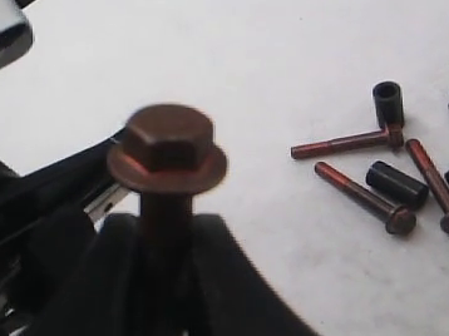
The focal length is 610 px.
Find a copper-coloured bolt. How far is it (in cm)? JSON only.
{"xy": [400, 222], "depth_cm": 36.3}
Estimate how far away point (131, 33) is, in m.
0.602
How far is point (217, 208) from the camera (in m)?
0.428
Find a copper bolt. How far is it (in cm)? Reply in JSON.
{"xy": [389, 136], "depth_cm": 40.6}
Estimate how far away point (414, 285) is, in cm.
35.0
